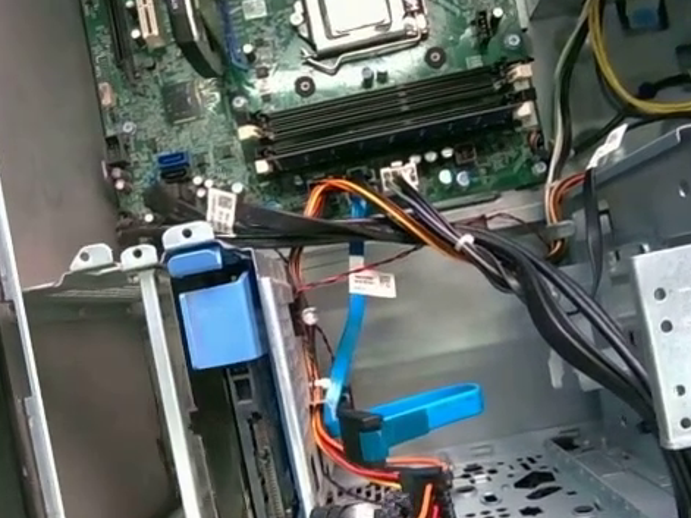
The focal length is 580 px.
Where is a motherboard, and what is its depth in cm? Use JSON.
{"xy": [261, 71], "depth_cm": 32.9}
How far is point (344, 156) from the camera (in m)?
0.318
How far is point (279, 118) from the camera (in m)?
0.324
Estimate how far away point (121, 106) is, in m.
0.338
